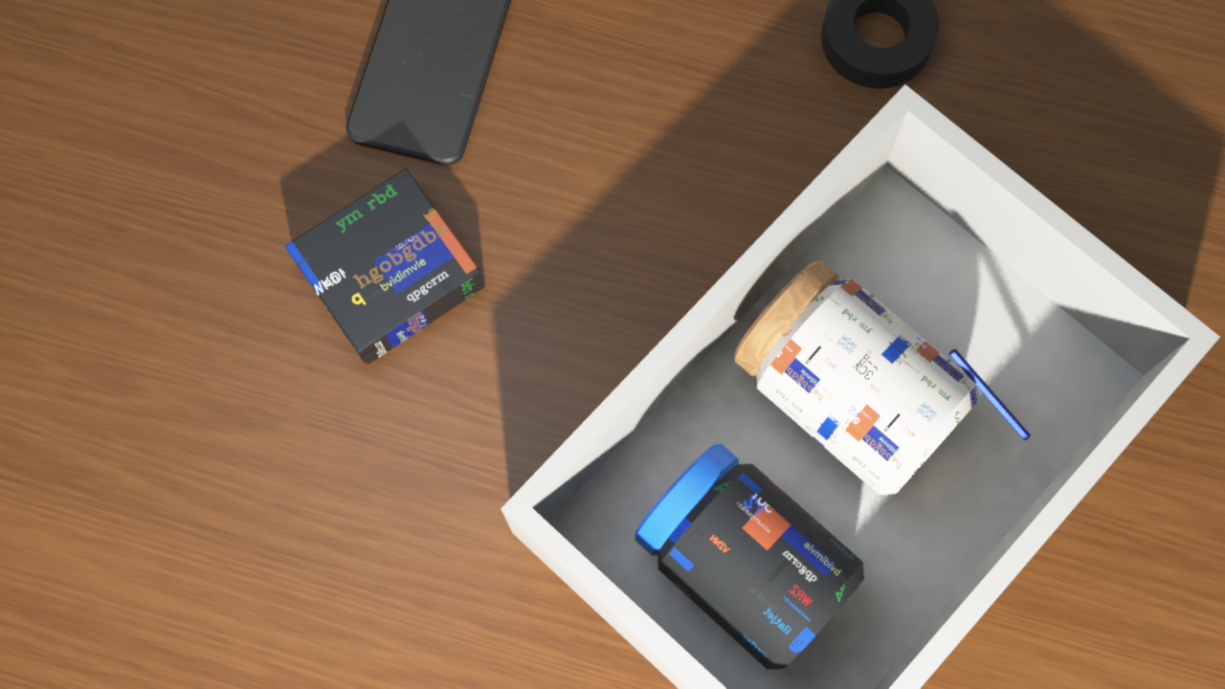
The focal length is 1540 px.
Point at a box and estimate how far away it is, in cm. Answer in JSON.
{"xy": [386, 266], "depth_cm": 82.0}
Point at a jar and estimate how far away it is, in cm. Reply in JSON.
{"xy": [749, 556], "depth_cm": 73.0}
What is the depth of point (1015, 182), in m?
0.778
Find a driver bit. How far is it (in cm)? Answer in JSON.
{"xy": [990, 394], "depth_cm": 76.9}
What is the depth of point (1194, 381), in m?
0.826
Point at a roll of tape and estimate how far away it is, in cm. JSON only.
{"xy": [876, 60], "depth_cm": 85.9}
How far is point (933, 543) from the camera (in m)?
0.801
